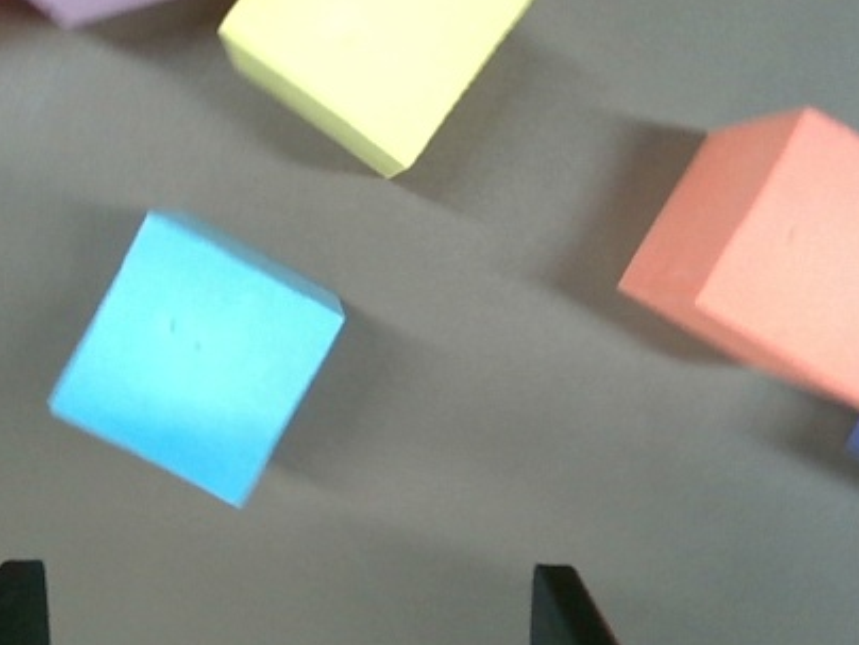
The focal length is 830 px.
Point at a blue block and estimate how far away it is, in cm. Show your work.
Position in the image: (209, 341)
Endpoints: (101, 305), (295, 407)
Apparent size = √((295 − 101)² + (407 − 305)²) = 219 px
Physical size ≈ 5.9 cm
Distance from the camera = focal length × physical size ÷ apparent size = 830 × 5.9 ÷ 219 = 22.4 cm
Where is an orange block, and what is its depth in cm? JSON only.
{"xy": [798, 247], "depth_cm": 22.5}
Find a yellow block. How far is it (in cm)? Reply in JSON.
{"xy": [379, 7], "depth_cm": 21.4}
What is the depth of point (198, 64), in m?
0.27
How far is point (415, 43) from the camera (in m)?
0.21
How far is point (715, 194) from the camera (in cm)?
24.9
